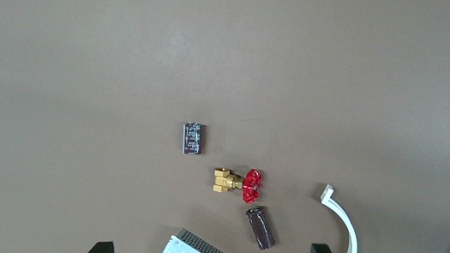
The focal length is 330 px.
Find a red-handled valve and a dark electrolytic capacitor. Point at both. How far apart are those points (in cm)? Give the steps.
Red-handled valve: at (252, 181), depth ≈ 49.4 cm
Dark electrolytic capacitor: at (256, 213), depth ≈ 51.6 cm
Difference across the image ≈ 5.4 cm
Depth difference = 51.6 - 49.4 = 2.2 cm
Distance = sqrt(difference across the image^2 + depth difference^2) = sqrt(5.4^2 + 2.2^2) = 5.8 cm
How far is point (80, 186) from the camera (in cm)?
58.4
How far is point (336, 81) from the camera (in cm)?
49.7
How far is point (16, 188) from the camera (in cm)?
60.5
